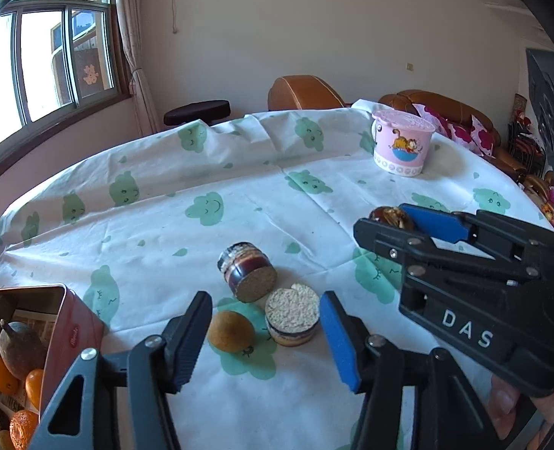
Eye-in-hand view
Depth to point (190, 422), please.
Answer:
About 9 cm.
Of the two, point (382, 99) and point (318, 210), which one is farther back?
Answer:
My answer is point (382, 99).
How far is it from point (382, 99) over to point (89, 246)?
Answer:
The distance is about 274 cm.
If I'm looking through this camera, how far away is point (305, 40)?
Answer:
Close to 174 cm.
Is the separation between point (301, 311) and the camera under 20 cm? (yes/no)
Answer:
Yes
